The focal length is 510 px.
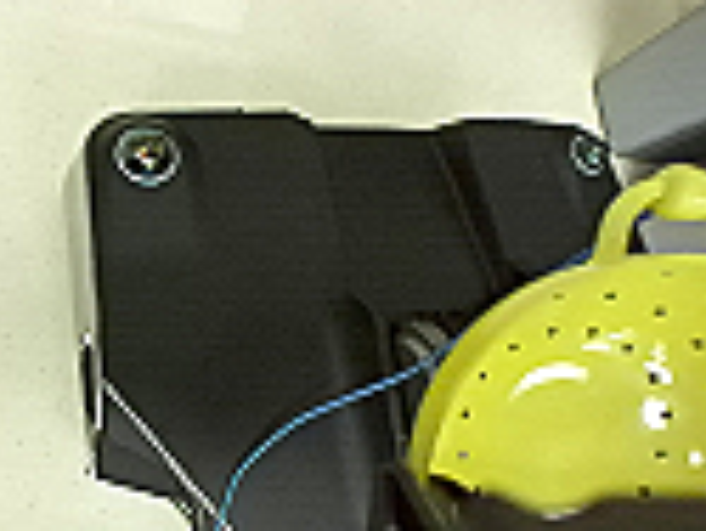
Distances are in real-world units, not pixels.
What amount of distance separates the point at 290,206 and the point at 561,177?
1.170ft

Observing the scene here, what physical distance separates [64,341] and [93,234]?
20.2 centimetres

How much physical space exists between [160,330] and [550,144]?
51.5 cm

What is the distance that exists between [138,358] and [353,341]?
6.84 inches

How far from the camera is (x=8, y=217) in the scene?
574mm

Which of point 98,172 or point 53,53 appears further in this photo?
point 53,53

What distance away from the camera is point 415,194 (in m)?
0.595

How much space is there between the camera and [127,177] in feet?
1.423

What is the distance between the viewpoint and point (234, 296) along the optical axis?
435mm

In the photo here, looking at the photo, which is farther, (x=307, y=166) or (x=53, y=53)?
(x=53, y=53)

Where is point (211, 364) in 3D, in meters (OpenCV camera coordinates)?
(-0.115, 0.080, 0.409)

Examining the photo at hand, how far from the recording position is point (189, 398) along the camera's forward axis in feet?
1.293

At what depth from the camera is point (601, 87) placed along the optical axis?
107.1 centimetres

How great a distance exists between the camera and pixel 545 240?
0.600 meters

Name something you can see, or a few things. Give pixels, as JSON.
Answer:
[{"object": "pale yellow-green bowl", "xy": [618, 386]}]

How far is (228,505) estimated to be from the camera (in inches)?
14.75

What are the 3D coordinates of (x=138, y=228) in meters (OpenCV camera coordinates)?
(-0.184, -0.032, 0.429)

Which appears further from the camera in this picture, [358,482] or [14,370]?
[14,370]
